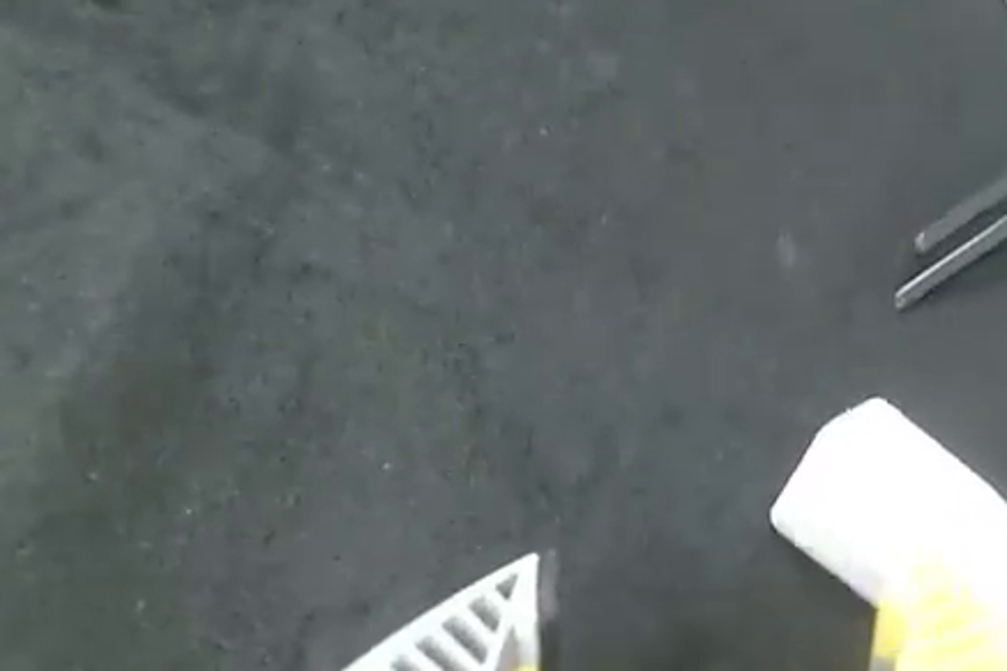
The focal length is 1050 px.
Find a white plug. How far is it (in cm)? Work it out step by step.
Position in the image: (904, 513)
Opposite edges: (863, 599), (969, 468)
Apparent span = sqrt((969 - 863)^2 + (599 - 468)^2) = 169 px
Actual span ≈ 3.5 cm
Depth = focal length * actual span / apparent span = 1050 * 3.5 / 169 = 21.7 cm
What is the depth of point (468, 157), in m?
0.23
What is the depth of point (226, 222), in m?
0.21
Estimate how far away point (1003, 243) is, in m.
0.27
